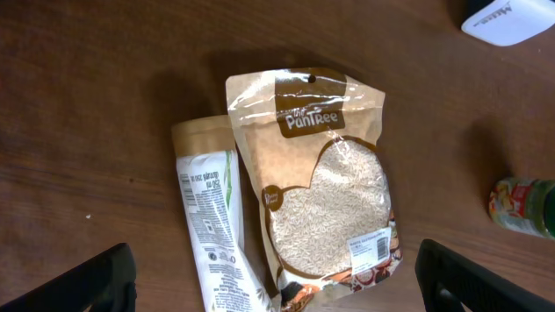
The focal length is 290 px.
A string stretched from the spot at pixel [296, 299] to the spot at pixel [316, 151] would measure 139 mm.
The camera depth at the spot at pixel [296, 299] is 262 mm.
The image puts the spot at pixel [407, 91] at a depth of 328 mm.
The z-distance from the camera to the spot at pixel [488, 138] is 367 mm.
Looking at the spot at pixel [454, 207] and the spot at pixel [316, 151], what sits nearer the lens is the spot at pixel [316, 151].
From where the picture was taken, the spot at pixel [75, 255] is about 226 mm away.
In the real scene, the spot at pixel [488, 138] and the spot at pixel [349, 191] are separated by 228 mm, point to point.
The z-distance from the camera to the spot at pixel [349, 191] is 282 mm.
